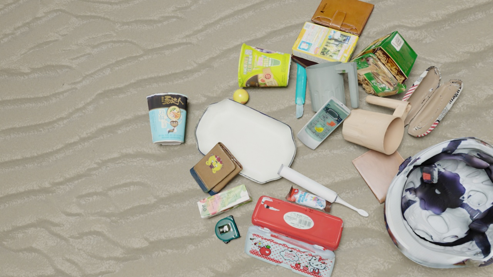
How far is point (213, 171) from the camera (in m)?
0.836
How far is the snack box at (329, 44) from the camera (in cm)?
87.5
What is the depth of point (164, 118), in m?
0.853
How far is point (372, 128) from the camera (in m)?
0.740
